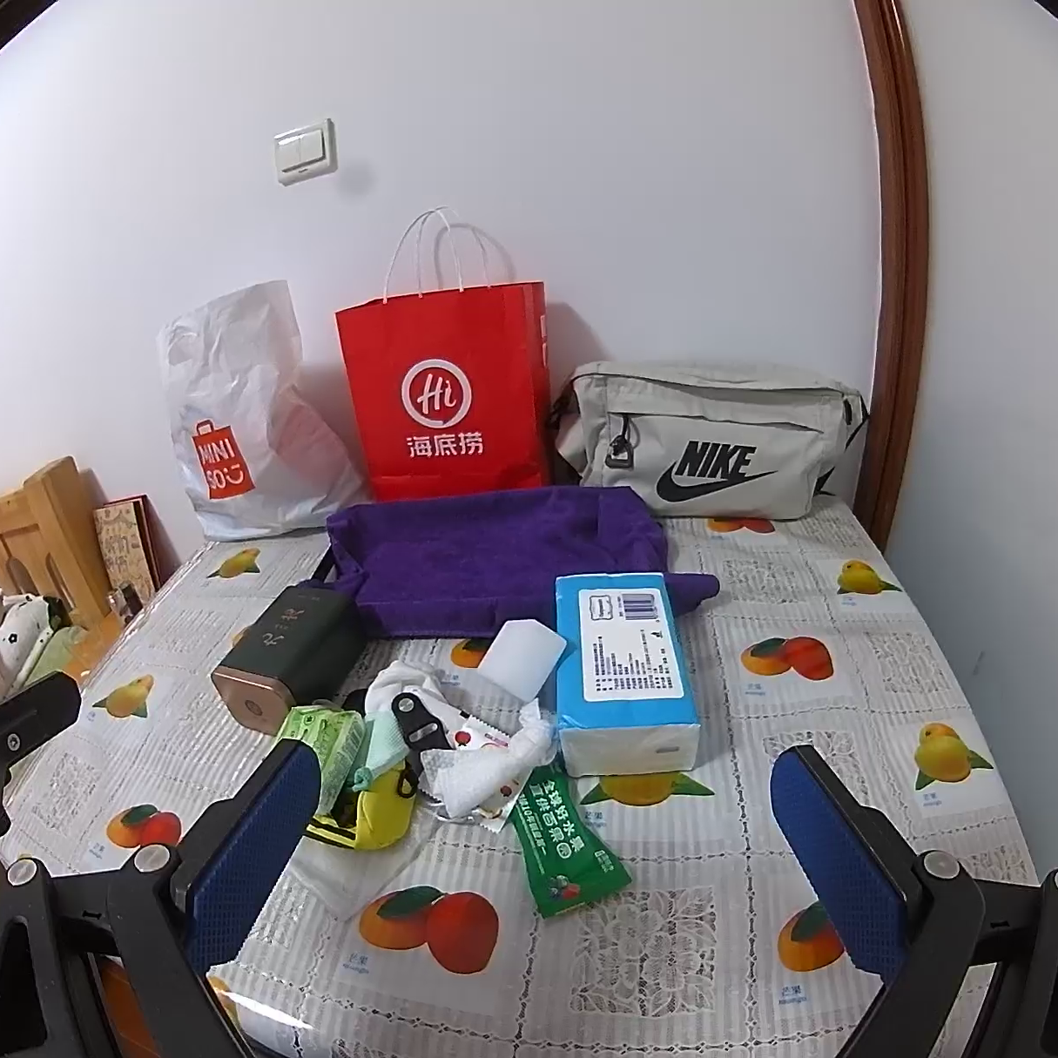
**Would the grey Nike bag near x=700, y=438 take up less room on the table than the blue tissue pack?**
No

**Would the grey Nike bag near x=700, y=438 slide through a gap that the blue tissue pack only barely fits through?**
No

